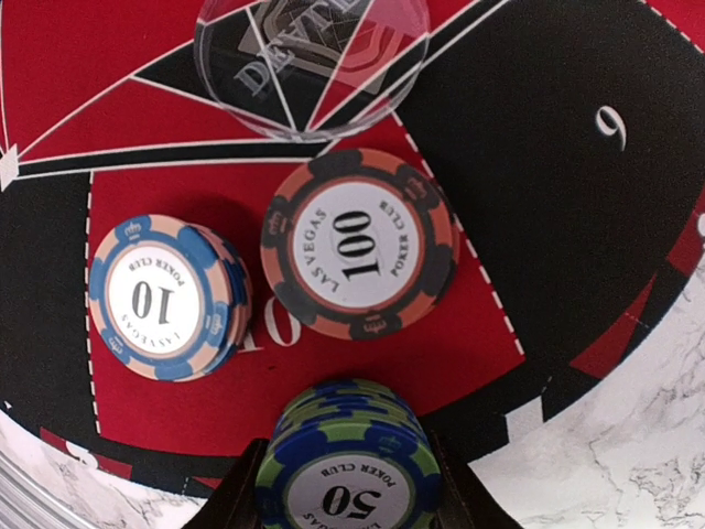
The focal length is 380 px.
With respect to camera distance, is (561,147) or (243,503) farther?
(561,147)

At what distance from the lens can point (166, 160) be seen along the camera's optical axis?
94 millimetres

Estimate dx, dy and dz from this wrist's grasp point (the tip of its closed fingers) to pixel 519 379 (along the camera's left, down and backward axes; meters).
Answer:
(-0.048, -0.019, -0.002)

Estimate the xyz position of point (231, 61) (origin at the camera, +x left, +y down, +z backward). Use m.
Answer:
(0.029, -0.051, -0.085)

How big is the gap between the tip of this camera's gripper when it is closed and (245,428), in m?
0.030

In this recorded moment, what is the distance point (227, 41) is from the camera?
0.086 meters

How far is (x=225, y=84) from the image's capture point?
87 millimetres

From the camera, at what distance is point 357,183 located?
0.248 feet

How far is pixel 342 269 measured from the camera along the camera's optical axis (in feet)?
0.254

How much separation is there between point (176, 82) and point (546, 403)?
0.141m

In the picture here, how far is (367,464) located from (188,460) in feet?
0.224

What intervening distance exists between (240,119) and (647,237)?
0.121m

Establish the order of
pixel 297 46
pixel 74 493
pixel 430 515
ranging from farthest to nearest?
pixel 74 493, pixel 297 46, pixel 430 515

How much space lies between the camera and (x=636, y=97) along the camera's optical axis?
0.280ft

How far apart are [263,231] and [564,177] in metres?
0.079

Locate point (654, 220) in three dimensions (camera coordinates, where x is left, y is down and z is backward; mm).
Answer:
(-95, -13, -89)

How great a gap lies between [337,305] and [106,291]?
57mm

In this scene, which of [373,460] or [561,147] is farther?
[561,147]

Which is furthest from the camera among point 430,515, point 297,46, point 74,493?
point 74,493

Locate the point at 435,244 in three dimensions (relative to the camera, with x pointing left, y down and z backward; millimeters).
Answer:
(-19, -4, -76)

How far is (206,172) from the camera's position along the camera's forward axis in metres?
0.094

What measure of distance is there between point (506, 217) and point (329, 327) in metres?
0.053

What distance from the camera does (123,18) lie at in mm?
90

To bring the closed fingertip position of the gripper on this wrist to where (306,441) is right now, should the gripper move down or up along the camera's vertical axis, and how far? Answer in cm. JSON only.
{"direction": "up", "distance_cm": 1.8}

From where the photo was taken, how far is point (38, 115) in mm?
95

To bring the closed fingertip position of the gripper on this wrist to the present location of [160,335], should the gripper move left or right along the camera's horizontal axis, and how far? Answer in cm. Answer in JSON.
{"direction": "left", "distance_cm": 4.4}
